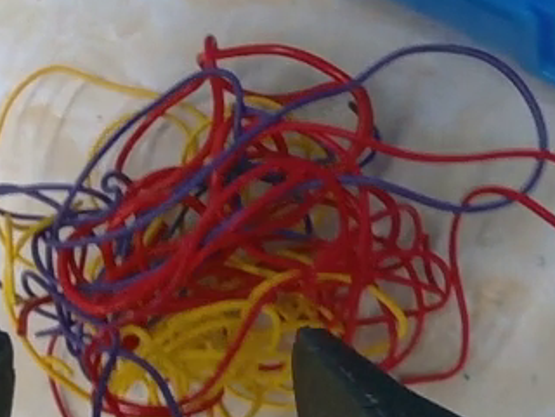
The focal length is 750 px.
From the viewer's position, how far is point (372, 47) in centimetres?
22.8

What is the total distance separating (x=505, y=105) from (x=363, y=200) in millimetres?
50

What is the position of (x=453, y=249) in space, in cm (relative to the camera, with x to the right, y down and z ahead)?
(4.7, 1.1, 21.2)

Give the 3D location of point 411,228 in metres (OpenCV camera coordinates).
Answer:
(0.037, 0.006, 0.216)

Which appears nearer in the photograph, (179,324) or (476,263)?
(179,324)

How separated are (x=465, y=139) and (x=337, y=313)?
62 millimetres

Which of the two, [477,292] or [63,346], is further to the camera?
[63,346]

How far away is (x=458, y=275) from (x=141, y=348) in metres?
0.09

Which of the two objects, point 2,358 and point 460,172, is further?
point 460,172

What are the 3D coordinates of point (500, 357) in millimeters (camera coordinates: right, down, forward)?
(58, 39, 206)

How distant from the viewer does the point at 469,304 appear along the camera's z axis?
0.688 feet

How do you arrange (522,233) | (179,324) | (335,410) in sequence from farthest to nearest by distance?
(522,233) > (179,324) > (335,410)

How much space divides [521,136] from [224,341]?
0.10 meters

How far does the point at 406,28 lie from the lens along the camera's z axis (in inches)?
8.92

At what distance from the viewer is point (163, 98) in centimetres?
23.1

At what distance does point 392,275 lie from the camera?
21.0 cm

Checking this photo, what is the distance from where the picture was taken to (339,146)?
0.21 metres

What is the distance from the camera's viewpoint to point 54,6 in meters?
0.26

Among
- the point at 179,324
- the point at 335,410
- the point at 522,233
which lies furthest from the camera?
the point at 522,233

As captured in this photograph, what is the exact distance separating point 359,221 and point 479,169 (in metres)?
0.04

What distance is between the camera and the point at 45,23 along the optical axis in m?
0.26

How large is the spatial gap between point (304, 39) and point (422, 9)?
0.152 feet

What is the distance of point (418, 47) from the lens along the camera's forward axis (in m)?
0.22
